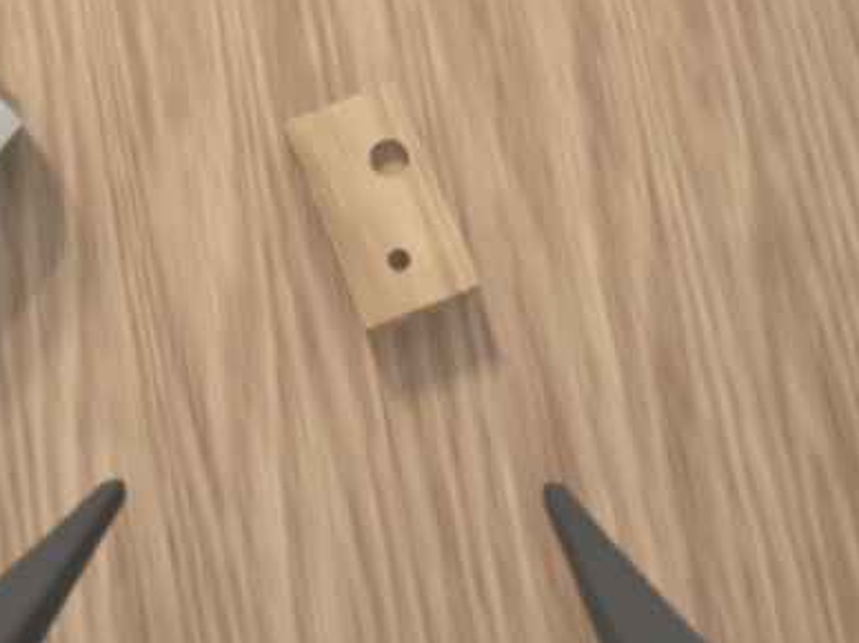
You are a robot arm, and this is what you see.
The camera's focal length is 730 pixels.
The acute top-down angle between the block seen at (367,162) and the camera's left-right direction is 68°.
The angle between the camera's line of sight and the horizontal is 80°.
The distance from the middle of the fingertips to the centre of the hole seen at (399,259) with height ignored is 7 cm.
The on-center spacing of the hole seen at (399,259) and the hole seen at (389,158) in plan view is 4 cm.
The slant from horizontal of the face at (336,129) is 0°.
